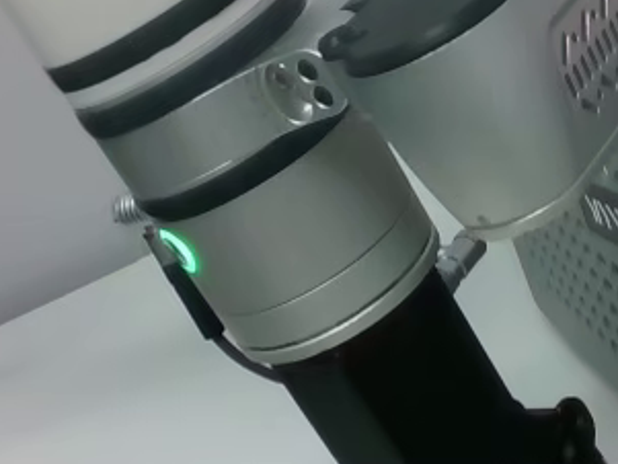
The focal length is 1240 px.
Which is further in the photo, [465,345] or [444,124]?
[465,345]

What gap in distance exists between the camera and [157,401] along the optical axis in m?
0.627

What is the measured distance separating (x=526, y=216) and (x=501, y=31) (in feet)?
0.135

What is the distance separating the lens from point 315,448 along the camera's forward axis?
1.757ft

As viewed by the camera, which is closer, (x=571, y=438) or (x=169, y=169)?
(x=169, y=169)

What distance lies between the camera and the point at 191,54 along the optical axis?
0.255 m

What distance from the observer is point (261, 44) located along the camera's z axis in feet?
0.856

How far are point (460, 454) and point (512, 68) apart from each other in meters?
0.108

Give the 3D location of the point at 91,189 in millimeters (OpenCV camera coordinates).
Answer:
(-139, -27, 807)

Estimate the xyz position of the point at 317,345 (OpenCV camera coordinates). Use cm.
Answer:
(0.2, 2.6, 28.2)

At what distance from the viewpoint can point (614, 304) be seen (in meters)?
0.430

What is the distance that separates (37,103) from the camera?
78.1 centimetres

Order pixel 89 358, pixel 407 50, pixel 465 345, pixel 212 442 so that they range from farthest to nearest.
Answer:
pixel 89 358
pixel 212 442
pixel 465 345
pixel 407 50

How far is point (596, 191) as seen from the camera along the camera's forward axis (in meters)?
0.398

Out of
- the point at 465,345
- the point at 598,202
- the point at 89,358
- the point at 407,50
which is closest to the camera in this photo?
the point at 407,50

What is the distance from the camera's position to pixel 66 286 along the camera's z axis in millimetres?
827

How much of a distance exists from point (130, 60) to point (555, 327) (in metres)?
0.314

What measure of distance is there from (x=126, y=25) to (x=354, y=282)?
0.245 feet

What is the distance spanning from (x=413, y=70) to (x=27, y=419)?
1.565 feet

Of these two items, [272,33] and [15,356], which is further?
[15,356]

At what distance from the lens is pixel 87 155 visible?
80.0 cm

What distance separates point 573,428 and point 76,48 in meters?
0.171

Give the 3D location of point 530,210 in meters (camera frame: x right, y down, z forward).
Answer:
(0.046, -0.004, 0.255)
